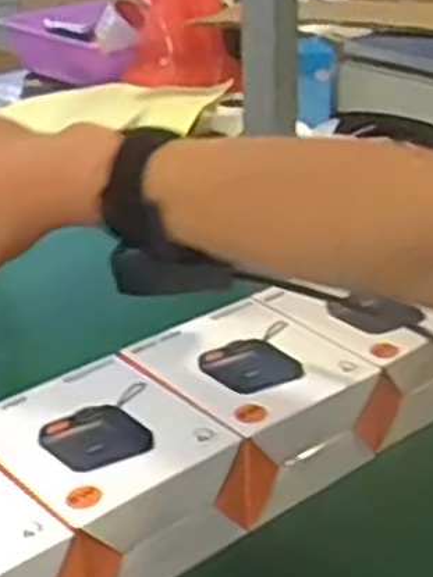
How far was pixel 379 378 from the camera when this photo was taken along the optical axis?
503mm

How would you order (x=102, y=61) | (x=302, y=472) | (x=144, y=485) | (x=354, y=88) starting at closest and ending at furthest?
(x=144, y=485) < (x=302, y=472) < (x=354, y=88) < (x=102, y=61)

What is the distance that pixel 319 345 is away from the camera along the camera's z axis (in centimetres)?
52.1

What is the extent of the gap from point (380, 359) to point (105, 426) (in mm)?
158

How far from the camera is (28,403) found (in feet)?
1.587

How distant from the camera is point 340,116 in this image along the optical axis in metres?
1.009

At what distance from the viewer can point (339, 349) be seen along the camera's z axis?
516 millimetres

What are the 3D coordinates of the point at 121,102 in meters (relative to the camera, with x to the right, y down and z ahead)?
(-0.107, -0.208, 1.099)

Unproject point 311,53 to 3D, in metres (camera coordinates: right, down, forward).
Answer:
(0.101, -0.245, 1.016)

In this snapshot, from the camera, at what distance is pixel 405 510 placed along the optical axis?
0.487 m

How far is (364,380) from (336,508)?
0.235 feet

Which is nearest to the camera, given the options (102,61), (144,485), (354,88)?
(144,485)

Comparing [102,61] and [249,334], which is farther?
[102,61]

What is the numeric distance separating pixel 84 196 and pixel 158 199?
0.039 m

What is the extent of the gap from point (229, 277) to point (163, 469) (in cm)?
12.3

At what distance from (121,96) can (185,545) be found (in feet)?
2.465

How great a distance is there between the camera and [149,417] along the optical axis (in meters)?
0.464

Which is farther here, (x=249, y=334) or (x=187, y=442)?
(x=249, y=334)

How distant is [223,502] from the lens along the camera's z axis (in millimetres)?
457

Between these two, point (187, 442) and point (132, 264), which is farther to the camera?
point (132, 264)

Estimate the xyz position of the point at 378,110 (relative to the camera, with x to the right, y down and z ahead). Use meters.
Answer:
(0.168, -0.182, 0.986)

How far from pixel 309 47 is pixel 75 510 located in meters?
0.721

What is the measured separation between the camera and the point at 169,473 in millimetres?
424
